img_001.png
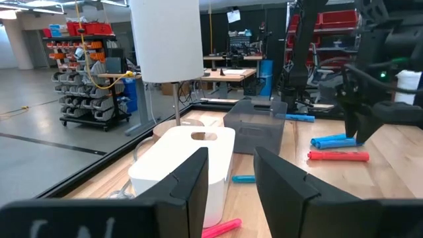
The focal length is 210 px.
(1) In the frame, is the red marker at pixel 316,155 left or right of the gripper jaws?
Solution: right
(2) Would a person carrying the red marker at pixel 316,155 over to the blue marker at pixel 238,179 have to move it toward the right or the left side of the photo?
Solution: left
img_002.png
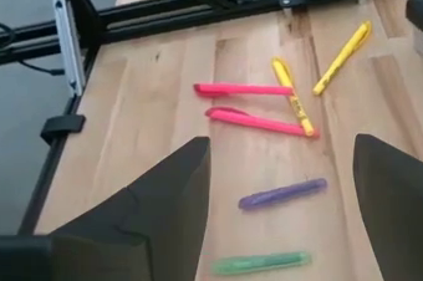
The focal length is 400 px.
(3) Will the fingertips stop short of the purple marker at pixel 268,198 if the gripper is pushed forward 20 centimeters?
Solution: yes
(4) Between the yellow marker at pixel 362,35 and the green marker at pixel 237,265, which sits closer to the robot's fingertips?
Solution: green marker
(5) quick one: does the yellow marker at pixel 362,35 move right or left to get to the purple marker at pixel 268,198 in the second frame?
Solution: left
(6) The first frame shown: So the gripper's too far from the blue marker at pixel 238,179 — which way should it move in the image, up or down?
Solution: down
